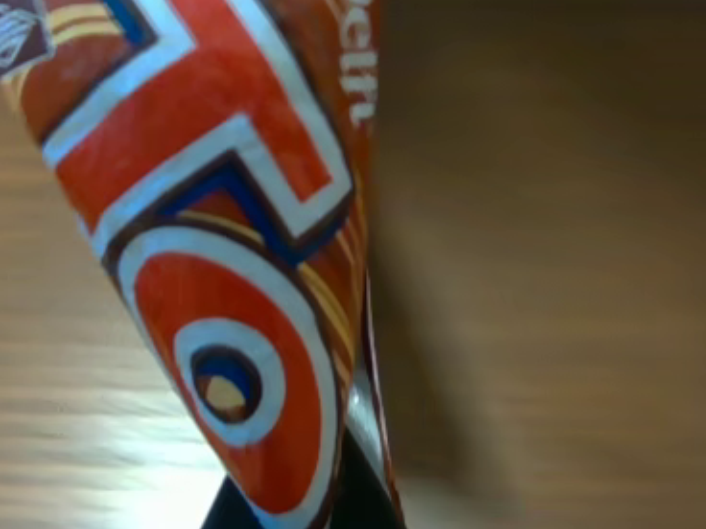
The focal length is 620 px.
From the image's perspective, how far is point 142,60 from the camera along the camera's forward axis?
6.5 centimetres

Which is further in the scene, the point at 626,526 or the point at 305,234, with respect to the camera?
the point at 626,526

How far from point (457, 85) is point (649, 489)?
0.372ft

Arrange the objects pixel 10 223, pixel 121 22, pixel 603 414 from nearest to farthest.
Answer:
pixel 121 22 < pixel 10 223 < pixel 603 414

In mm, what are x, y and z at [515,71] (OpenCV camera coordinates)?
(35, -43, 141)

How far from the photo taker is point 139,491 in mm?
155

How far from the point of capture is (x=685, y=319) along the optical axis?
158 millimetres

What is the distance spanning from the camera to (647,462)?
16.6cm

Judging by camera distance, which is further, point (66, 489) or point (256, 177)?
point (66, 489)

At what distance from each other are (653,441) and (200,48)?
0.15 metres

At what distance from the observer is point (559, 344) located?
156 millimetres

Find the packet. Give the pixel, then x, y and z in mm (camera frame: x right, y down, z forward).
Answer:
(231, 292), at (-13, 3, 64)

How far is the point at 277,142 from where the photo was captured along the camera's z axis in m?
0.07

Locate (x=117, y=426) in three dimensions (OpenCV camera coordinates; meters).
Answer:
(-0.059, 0.040, 0.150)

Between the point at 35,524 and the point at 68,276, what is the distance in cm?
6.8

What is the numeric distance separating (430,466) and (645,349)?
5.9 cm

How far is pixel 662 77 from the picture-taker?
0.14 meters

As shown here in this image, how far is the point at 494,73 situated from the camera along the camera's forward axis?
0.14m
